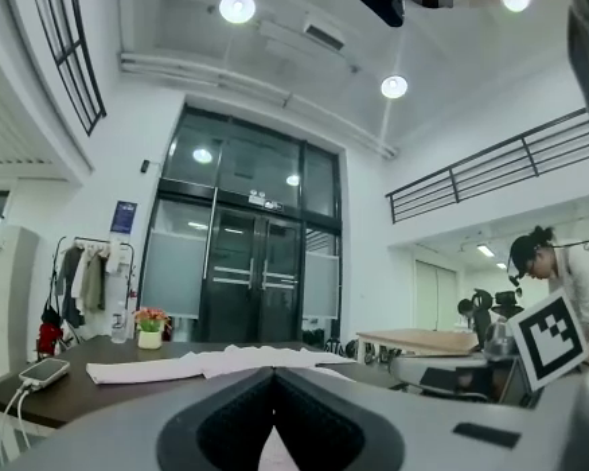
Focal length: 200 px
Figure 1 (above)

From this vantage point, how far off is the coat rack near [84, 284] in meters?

about 1.42 m

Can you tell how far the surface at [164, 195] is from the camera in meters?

about 2.82 m

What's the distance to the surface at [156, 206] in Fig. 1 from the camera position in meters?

about 2.74 m

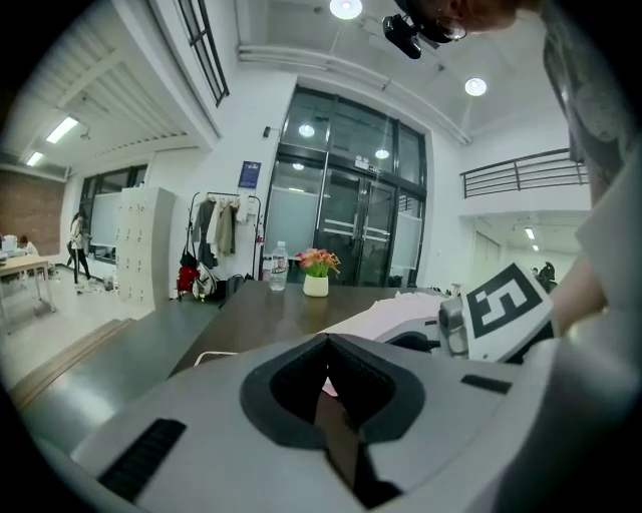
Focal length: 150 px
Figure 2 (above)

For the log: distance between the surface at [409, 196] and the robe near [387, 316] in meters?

about 3.65 m

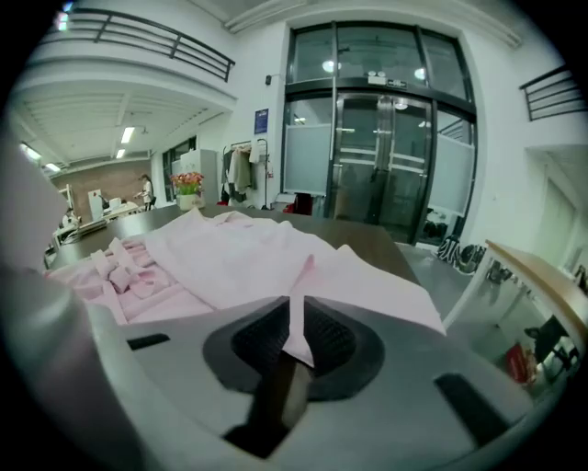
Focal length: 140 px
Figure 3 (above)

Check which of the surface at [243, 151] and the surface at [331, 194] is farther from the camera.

the surface at [331, 194]

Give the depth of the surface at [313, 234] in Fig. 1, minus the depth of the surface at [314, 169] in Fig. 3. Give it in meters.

1.63 m

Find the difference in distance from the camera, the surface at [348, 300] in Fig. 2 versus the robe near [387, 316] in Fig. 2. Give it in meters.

about 0.14 m

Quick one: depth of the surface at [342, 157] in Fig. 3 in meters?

about 2.06 m

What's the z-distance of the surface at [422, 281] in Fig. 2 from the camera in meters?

about 3.12 m

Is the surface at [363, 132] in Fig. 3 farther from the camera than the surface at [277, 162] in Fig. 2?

no

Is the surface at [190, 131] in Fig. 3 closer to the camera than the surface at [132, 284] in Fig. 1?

no

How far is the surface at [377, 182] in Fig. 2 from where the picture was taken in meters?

about 2.87 m

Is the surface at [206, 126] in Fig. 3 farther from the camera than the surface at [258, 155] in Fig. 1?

no

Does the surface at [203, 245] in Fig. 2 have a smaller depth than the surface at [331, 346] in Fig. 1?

yes

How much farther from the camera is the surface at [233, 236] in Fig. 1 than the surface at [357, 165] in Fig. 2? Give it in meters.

0.53 m

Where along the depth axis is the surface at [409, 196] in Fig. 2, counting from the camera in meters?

about 3.15 m

